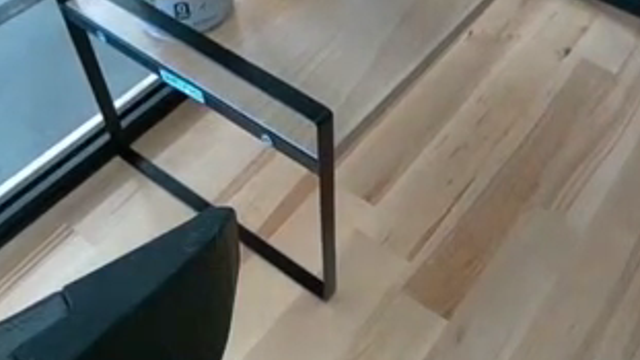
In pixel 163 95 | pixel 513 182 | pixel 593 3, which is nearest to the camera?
pixel 513 182

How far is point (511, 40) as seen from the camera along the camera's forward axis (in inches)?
23.45

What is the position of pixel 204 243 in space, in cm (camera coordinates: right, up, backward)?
(-1.6, -0.9, -9.5)

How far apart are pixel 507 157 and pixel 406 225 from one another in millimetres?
104

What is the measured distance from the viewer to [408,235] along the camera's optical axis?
47.7 centimetres

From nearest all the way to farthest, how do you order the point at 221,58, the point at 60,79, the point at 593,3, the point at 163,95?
the point at 221,58
the point at 163,95
the point at 593,3
the point at 60,79

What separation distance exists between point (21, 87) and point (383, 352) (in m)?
1.664

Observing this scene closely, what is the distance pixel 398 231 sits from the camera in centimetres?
47.9

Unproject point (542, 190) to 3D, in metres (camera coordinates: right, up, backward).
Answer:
(0.170, -0.008, -0.495)

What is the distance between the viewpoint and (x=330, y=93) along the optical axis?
0.359m

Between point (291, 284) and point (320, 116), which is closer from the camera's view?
point (320, 116)

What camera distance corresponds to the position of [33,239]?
0.487 m

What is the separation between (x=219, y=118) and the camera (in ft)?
1.797

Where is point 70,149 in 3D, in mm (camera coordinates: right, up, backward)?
(-183, 24, -519)

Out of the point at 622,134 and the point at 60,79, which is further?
the point at 60,79

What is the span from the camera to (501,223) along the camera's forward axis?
0.480 metres

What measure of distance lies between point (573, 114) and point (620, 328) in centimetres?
19.1

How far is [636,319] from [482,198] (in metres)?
0.135

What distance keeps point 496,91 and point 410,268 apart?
190mm

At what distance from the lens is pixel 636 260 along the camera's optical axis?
0.456 m

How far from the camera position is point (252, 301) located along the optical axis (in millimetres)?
453

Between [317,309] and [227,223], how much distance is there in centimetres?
35.0

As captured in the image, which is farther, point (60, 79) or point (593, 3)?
point (60, 79)
